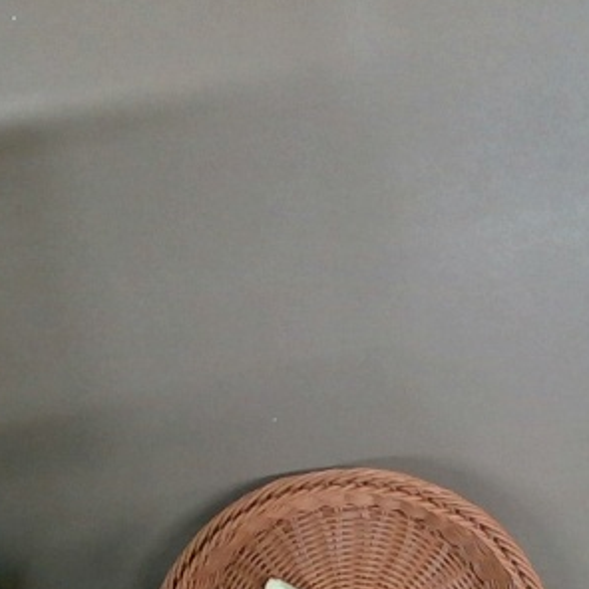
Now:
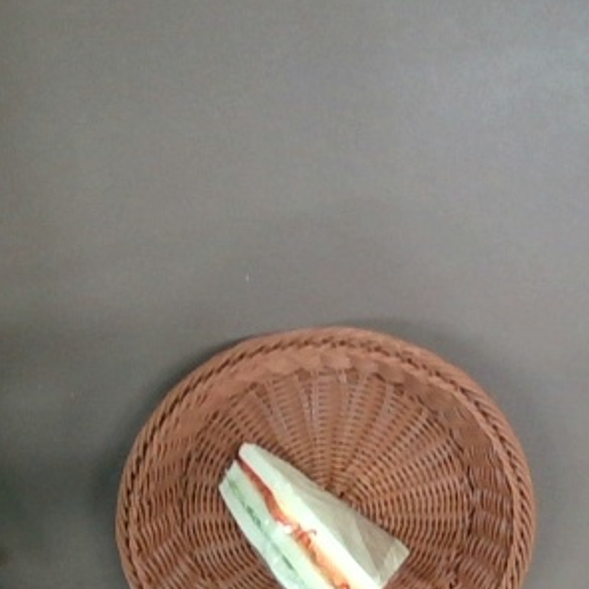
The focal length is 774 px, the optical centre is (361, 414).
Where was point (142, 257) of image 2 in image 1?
[176, 401]
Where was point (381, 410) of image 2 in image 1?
[403, 545]
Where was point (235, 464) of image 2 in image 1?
out of view
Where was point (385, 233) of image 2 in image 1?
[404, 377]
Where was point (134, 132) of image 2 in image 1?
[172, 288]
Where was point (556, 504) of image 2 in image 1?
out of view
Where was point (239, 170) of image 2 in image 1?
[268, 321]
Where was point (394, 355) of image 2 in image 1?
[416, 494]
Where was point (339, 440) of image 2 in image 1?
[362, 575]
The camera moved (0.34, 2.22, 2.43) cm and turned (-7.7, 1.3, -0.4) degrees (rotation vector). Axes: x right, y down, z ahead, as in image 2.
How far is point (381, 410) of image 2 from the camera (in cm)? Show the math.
Same point in image 1: (403, 545)
Lens distortion: small
Corrected for the turn = (403, 545) rotated by (7.7, -1.3, 0.4) degrees = (384, 440)
Shift in y = 440 - 410 = 30 px
Pixels from centre = 440 - 414 = 26 px
Depth = (focal length * move down - pixels from centre * move ahead) / shift = (774 * 2.22 - 26 * 2.43) / 30 = (1718.28 - 63.18) / 30 = 1655.1 / 30 = 55.2 cm
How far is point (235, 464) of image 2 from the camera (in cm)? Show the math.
Same point in image 1: out of view, so can't triangulate
Depth: about 54.5 cm
